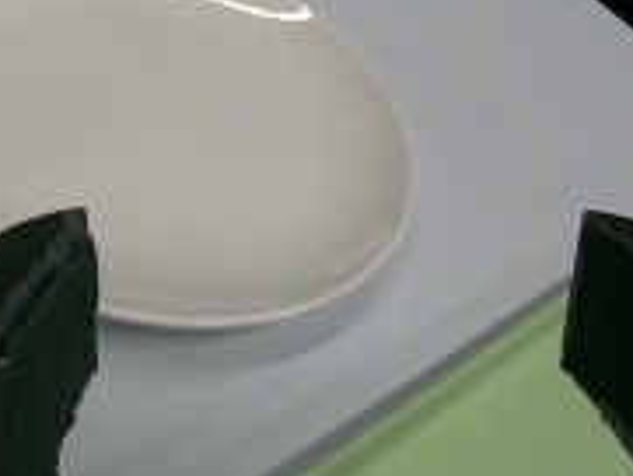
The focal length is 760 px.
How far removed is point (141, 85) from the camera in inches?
11.64

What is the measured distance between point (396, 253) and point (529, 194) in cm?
9.1

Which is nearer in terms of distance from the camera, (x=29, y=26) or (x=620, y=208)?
(x=29, y=26)

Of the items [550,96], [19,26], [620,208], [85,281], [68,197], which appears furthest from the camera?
[550,96]

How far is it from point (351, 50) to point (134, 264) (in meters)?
0.15

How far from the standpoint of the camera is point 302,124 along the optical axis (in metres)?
0.32

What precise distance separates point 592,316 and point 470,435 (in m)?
0.16

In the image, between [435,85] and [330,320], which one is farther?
[435,85]

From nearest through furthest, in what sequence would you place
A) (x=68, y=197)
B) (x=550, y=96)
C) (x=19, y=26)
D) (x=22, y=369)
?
1. (x=22, y=369)
2. (x=68, y=197)
3. (x=19, y=26)
4. (x=550, y=96)

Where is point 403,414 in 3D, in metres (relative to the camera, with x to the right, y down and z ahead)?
(0.026, 0.053, 0.233)

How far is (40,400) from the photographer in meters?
0.08

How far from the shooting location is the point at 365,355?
258mm

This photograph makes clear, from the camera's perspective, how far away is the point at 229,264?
25.9 cm

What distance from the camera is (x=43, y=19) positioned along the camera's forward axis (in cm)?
29.7

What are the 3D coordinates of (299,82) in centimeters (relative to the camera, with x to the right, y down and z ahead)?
(-0.8, -6.9, 33.3)

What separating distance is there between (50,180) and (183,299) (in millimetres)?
64

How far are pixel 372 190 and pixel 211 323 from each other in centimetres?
9.9

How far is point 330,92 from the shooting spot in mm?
330

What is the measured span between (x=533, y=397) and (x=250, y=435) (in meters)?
0.10

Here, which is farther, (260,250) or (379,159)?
(379,159)

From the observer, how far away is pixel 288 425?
0.754ft

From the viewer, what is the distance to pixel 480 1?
45.0 cm

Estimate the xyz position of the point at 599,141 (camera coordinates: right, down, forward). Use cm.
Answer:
(14.6, -5.0, 40.2)
